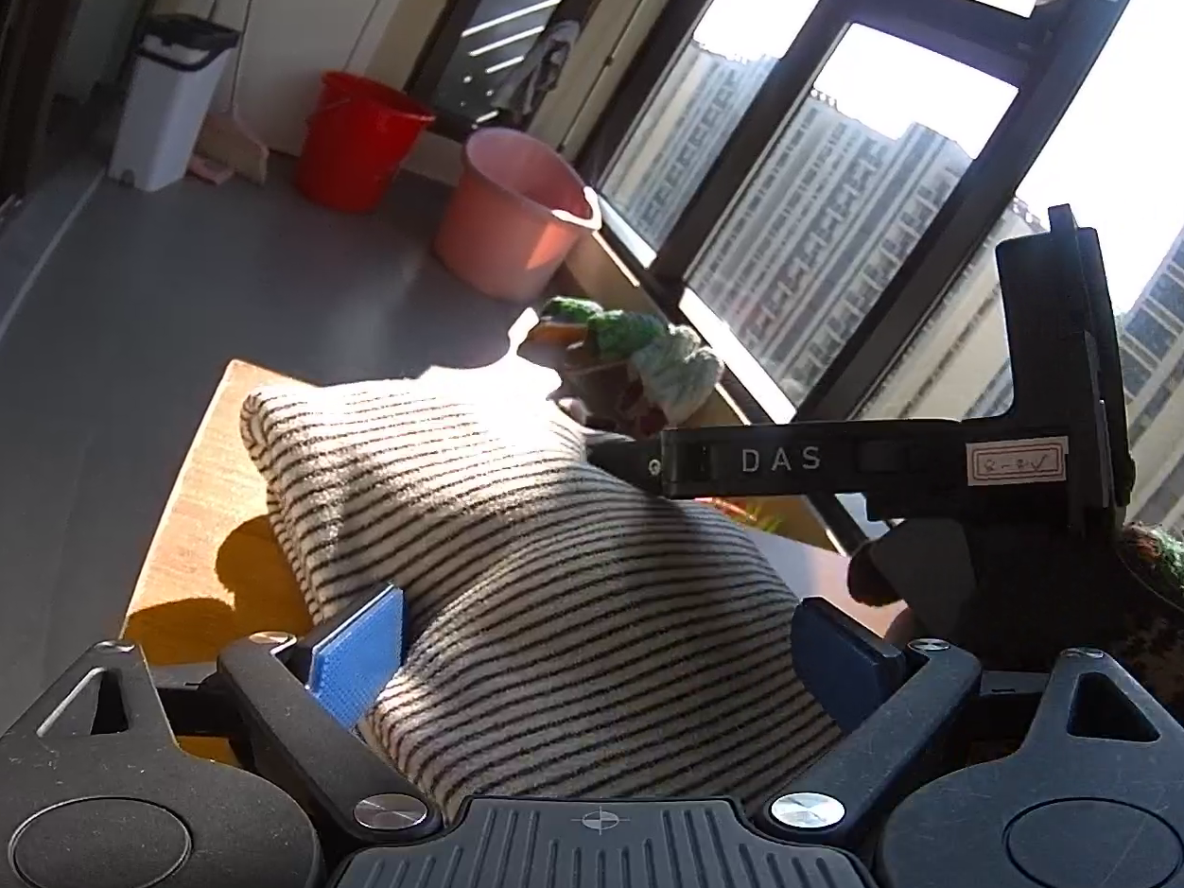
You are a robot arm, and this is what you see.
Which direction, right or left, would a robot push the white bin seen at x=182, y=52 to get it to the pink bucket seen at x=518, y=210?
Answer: Right
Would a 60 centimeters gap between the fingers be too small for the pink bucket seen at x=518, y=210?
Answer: No
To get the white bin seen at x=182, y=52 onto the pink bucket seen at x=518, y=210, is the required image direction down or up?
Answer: Down
